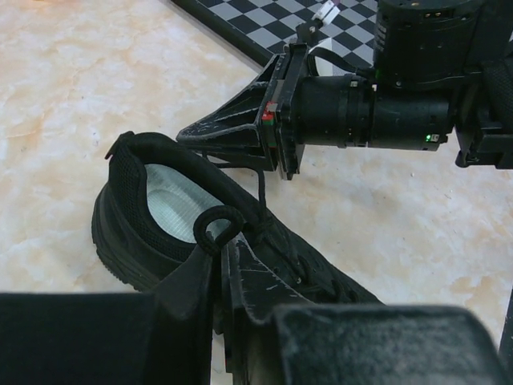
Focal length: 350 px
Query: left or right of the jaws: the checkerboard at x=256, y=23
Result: right
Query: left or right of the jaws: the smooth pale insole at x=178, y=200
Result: left
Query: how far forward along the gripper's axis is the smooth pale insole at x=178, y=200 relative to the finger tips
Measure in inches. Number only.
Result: 2.5
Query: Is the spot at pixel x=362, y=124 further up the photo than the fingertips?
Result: yes
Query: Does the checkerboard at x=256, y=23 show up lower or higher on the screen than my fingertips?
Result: higher
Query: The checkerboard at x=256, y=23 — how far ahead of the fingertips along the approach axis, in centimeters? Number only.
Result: 40.9
